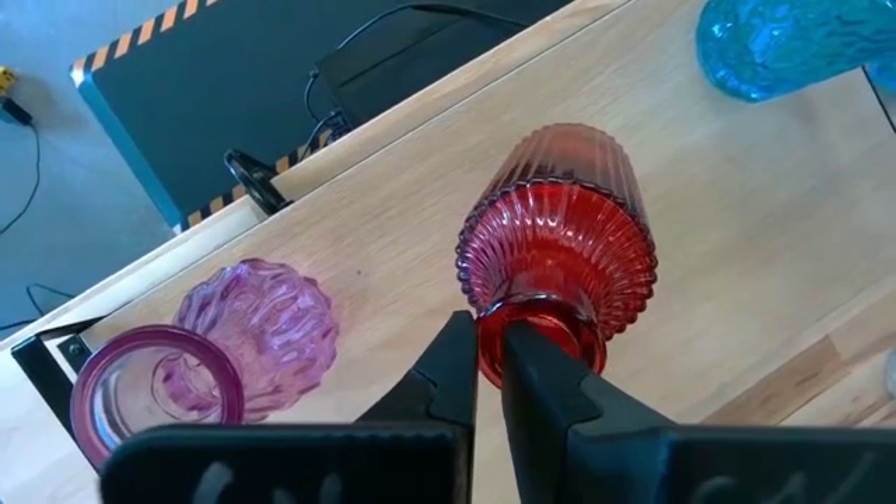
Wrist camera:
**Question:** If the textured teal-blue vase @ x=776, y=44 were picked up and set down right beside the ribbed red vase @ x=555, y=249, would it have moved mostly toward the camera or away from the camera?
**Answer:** toward the camera

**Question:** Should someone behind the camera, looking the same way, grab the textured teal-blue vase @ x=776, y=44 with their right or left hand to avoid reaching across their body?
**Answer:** right

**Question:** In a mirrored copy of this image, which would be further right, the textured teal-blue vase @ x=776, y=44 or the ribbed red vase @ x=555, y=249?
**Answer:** the ribbed red vase

